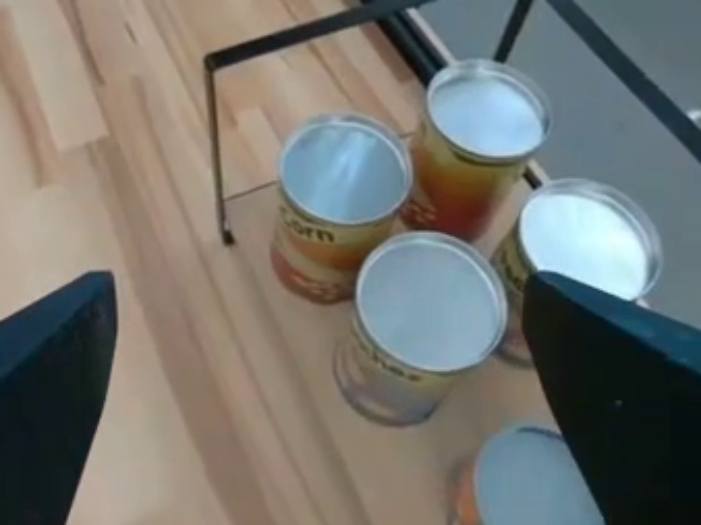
left or right for the silver-topped can near column 583, row 237 right
how far is the orange-labelled can near column 347, row 175 in front of gripper along the direction its pointing
[mm] Number only. 226
Are the gripper and the orange-labelled can near column 347, row 175 aligned to within 42 millimetres? No
how far is the silver-topped can near column 583, row 237 in front of gripper along the direction its pointing
[mm] Number only. 201
